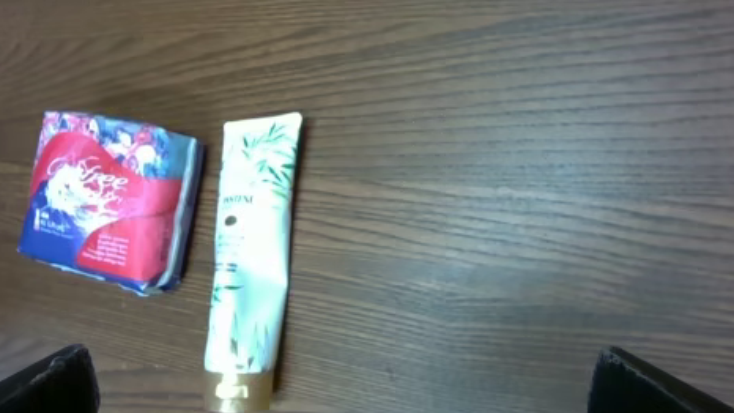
Input: Could you estimate how far the tube near 262,139 is from the fingertips of the gripper, in centimetres? Round it.
Output: 30
